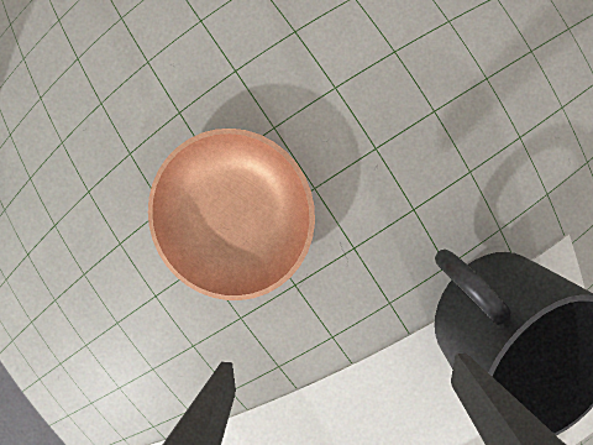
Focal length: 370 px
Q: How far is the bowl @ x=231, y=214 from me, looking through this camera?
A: 0.222 m.
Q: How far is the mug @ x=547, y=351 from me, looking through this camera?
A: 0.198 m.
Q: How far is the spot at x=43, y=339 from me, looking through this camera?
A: 0.257 m.
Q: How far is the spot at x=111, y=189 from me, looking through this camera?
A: 0.230 m.
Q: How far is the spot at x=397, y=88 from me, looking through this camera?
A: 0.206 m.
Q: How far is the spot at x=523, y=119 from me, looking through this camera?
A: 0.202 m.
